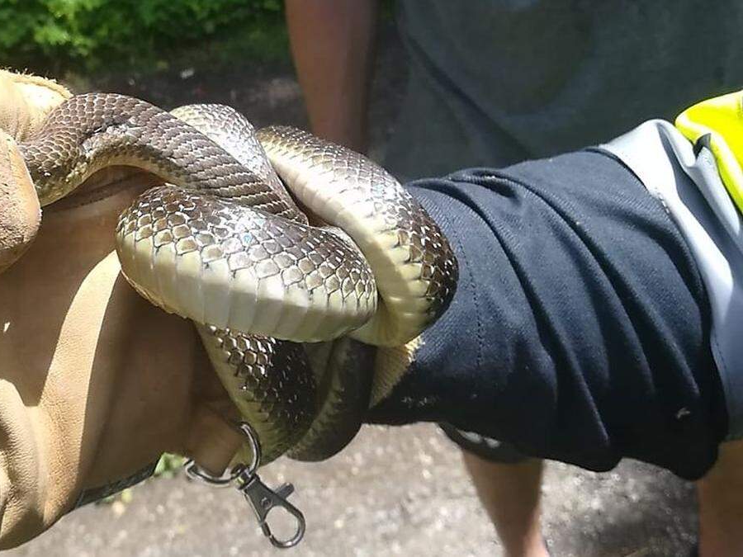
How far back from the lens is the dark blue sleeve? Answer in a sentence.

The camera is 462 mm from the dark blue sleeve.

How far back from the lens is the metal swivel clasp? Answer in a sentence.

The camera is 477 mm from the metal swivel clasp.

How far back from the lens is the point at 553,174? Answer in a sentence.

The camera is 486 mm from the point at 553,174.

How far back from the lens is the point at 336,276? Answer in a sentence.

The camera is 420 mm from the point at 336,276.

